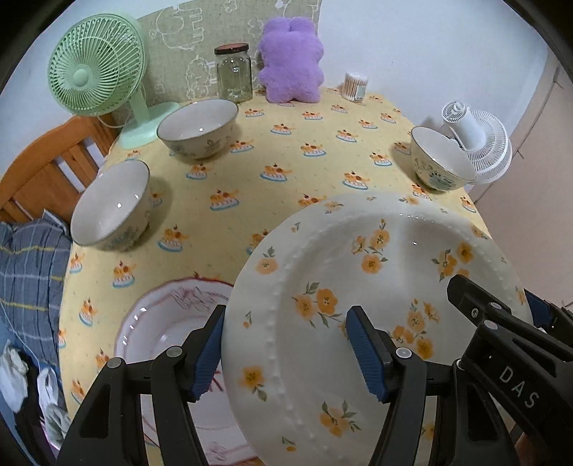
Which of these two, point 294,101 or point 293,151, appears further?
point 294,101

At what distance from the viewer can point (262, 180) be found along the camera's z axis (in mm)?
297

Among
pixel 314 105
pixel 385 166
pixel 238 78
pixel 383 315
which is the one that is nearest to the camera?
pixel 383 315

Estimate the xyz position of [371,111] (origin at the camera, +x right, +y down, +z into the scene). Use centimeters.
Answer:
(19.6, -28.8, 43.3)

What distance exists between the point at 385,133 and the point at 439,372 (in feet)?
1.439

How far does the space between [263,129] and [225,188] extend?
0.498 ft

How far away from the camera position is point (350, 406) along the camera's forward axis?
3.54 inches

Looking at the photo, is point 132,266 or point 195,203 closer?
point 132,266

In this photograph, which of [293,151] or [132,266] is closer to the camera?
[132,266]

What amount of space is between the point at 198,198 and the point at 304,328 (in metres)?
0.232

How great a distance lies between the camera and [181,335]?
0.592 feet

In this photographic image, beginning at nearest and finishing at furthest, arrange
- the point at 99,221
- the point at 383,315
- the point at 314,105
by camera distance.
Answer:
the point at 383,315 → the point at 99,221 → the point at 314,105

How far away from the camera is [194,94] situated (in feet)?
1.485

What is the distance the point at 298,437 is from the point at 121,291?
25.2 centimetres

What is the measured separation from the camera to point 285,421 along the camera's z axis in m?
0.068

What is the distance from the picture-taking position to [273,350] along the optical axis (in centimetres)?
9.0

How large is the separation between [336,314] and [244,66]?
472mm

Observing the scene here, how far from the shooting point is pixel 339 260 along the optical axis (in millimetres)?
136

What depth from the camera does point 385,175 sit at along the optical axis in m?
0.315

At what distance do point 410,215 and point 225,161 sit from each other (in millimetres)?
271

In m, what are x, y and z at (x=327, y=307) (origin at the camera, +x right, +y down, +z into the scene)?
(0.024, 0.044, 0.123)

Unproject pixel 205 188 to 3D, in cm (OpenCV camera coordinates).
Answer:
(-11.1, -6.2, 28.7)

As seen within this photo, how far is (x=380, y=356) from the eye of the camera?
0.223 ft
